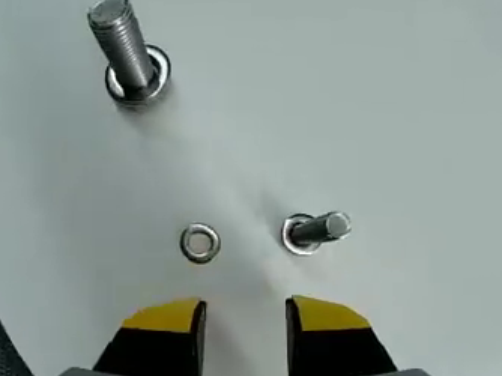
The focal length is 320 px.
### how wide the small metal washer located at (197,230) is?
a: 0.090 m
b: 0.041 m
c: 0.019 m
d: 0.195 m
c

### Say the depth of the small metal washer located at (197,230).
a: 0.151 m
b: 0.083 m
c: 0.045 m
a

